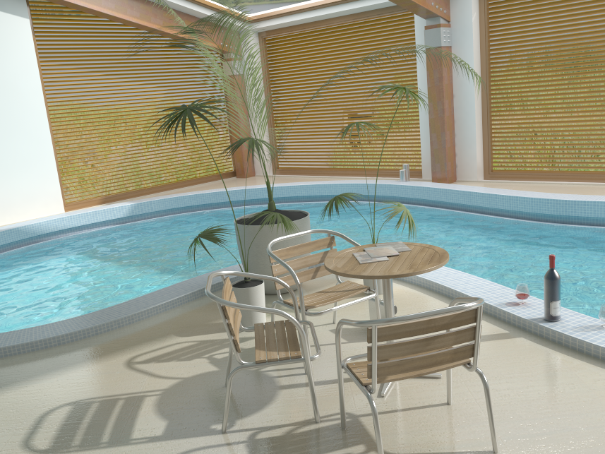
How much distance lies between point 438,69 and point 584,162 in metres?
2.67

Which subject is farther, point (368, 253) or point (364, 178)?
point (364, 178)

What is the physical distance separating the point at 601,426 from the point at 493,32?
840 cm

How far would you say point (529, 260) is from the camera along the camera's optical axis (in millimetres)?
6544

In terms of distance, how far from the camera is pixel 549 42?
9492 millimetres

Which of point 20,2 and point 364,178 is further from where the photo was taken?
point 364,178

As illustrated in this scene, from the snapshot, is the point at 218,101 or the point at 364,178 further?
the point at 364,178

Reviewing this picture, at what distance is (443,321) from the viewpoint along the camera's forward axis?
8.85ft

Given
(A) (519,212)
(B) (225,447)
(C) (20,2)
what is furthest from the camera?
(C) (20,2)

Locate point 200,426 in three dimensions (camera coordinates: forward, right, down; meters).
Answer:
(3.30, -0.54, 1.06)

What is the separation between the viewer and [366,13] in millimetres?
11327

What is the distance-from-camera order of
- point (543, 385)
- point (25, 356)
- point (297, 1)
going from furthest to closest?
point (297, 1) → point (25, 356) → point (543, 385)

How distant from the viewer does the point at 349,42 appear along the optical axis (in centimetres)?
1205

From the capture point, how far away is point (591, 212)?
301 inches

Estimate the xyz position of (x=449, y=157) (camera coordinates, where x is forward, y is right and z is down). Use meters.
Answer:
(10.31, 2.42, -1.15)

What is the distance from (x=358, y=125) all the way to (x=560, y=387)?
2525 mm

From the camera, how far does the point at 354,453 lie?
2910mm

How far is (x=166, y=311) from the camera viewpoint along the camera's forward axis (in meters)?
5.25

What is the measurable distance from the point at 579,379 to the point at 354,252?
56.3 inches

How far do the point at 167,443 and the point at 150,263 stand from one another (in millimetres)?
5075

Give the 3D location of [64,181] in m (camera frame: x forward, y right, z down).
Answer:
(18.41, -6.94, -1.31)

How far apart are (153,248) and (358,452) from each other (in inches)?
255

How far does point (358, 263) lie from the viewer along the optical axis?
11.3ft
